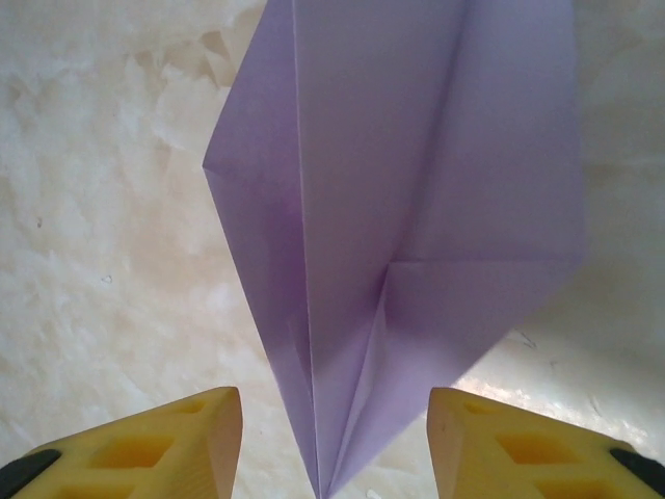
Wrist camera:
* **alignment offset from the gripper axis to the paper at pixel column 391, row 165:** 16 millimeters right, 45 millimeters up
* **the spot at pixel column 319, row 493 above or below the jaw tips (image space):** below
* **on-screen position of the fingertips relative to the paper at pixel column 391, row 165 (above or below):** below
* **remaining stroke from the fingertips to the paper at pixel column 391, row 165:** 44 millimeters
